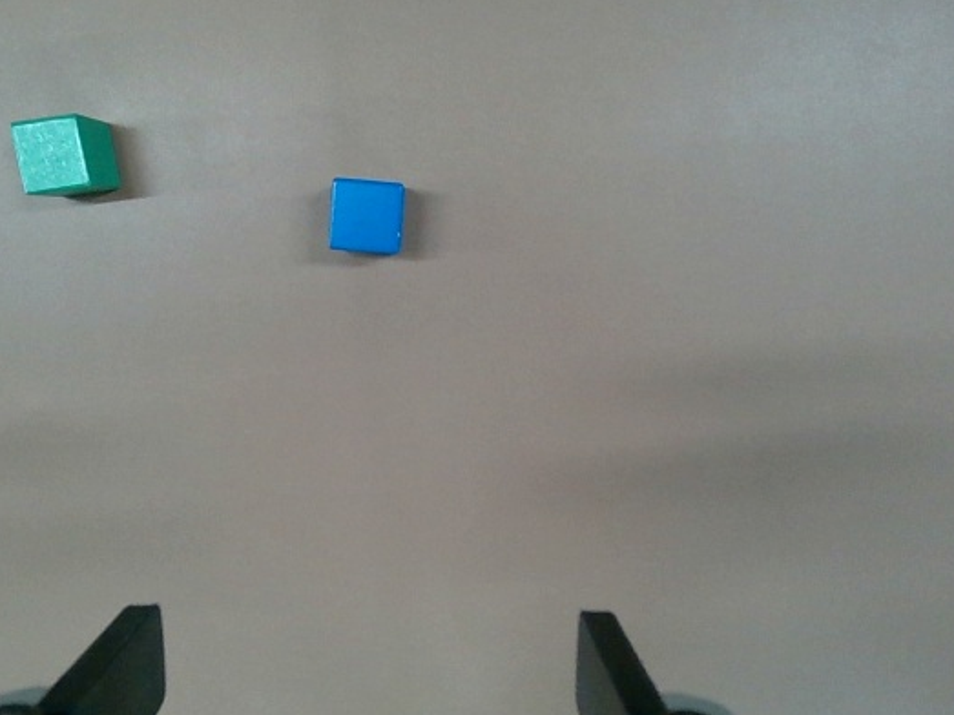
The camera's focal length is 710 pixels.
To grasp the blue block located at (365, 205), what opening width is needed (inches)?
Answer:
1.9 inches
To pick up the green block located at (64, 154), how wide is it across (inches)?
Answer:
2.5 inches
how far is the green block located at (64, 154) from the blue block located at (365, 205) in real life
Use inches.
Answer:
8.5 inches
